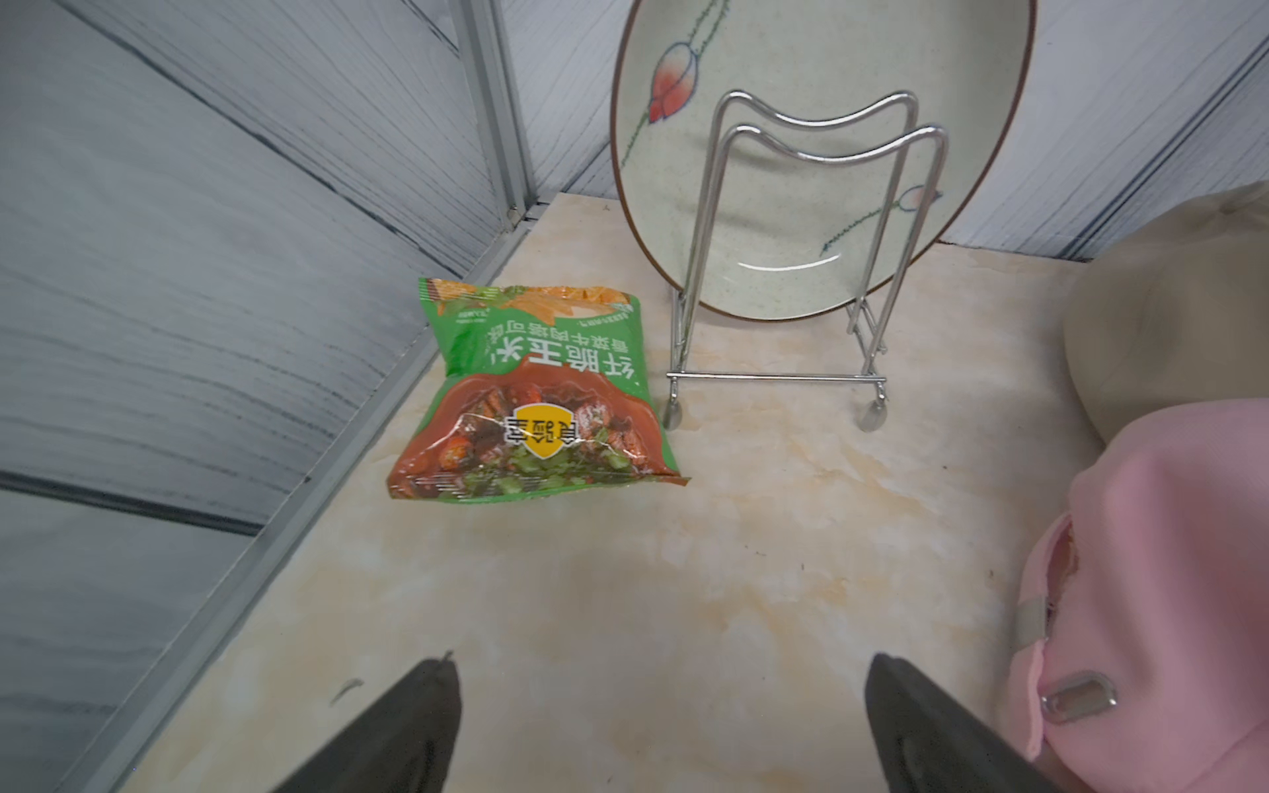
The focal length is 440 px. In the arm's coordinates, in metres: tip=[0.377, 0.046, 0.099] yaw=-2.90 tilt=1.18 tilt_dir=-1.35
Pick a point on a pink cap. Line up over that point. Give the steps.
Pink cap: pixel (1156, 599)
Where the gripper would land: (644, 736)
Error right in the image ≈ 0.170 m
Error up in the image ≈ 0.029 m
Image right, in the arm's axes = (cos(yaw), sin(yaw)) = (cos(-2.90), sin(-2.90)) = (-0.971, -0.239)
Image up, in the arm's axes = (-sin(yaw), cos(yaw)) = (0.239, -0.971)
Move = error right × image right + error up × image up = 0.170 × (-0.971, -0.239) + 0.029 × (0.239, -0.971) = (-0.158, -0.069) m
Goal = tip + move = (0.377, 0.046) + (-0.158, -0.069) = (0.219, -0.023) m
Distance to move = √((-0.158)² + (-0.069)²) = 0.172 m
Lined up to begin with (within 0.02 m)? 0.172 ≥ 0.02, so no
